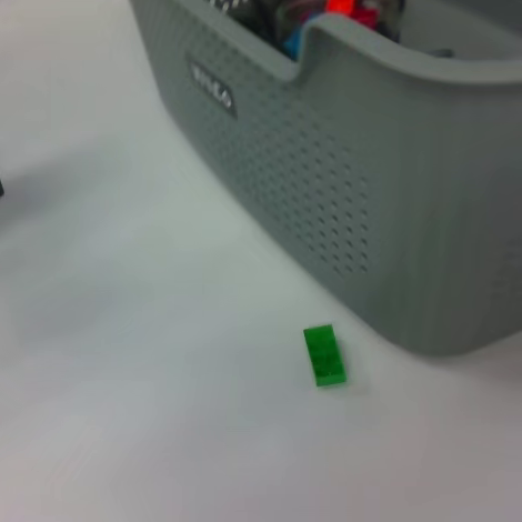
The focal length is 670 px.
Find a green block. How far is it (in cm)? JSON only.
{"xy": [328, 365], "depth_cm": 36.2}
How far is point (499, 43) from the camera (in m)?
0.499
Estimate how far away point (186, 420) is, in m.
0.367
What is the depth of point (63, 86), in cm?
57.8
